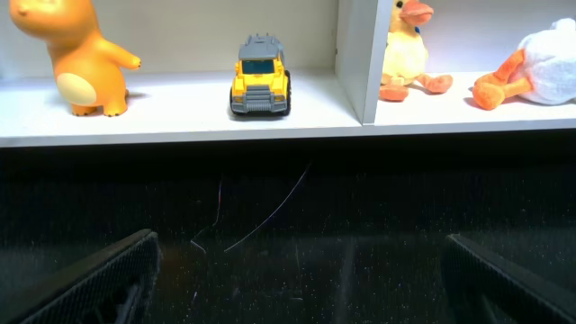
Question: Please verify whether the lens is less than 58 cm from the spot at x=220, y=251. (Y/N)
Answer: Y.

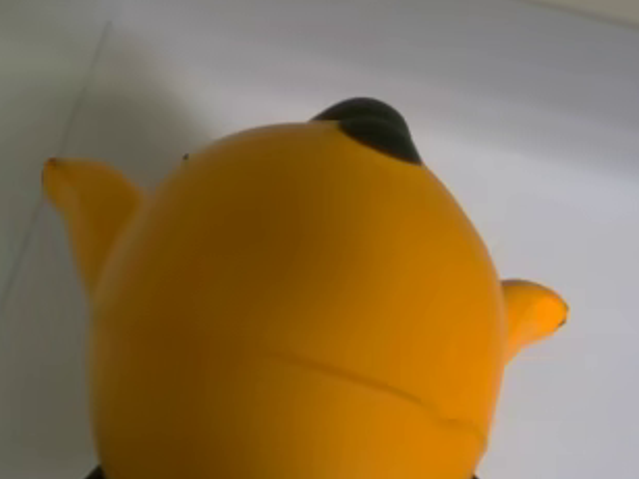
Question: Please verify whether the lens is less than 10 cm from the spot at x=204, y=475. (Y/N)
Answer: Y.

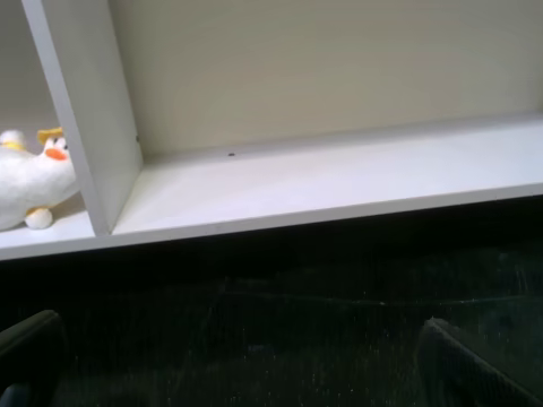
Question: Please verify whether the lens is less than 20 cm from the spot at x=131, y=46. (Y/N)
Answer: N.

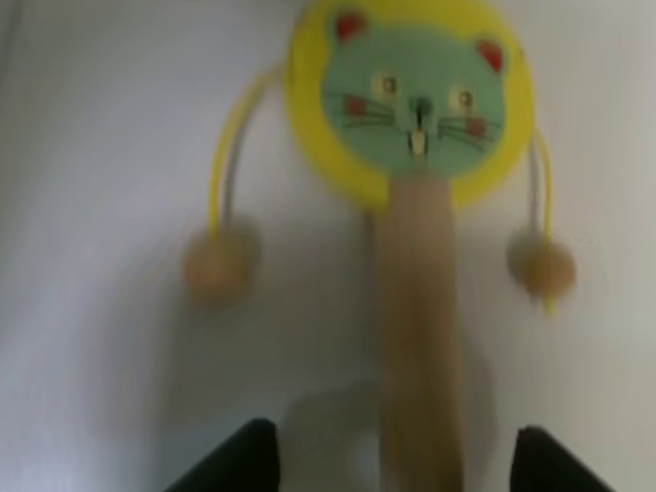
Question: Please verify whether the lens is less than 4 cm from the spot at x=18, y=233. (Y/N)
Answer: N.

